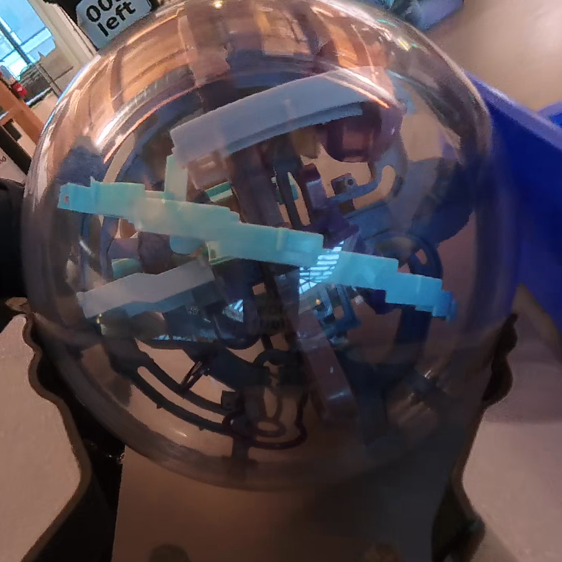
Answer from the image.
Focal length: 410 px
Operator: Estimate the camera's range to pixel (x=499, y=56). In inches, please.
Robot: Pixel (x=499, y=56) sits about 15.2 in away.
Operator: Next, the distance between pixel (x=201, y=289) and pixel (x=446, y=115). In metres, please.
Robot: Roughly 0.071 m.
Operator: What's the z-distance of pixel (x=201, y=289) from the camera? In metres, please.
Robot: 0.093 m from the camera.
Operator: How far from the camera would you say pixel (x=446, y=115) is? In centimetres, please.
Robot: Estimated at 10.4 cm.
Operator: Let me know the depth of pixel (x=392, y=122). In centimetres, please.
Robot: 10.0 cm or so.
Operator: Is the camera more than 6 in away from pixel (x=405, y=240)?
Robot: no
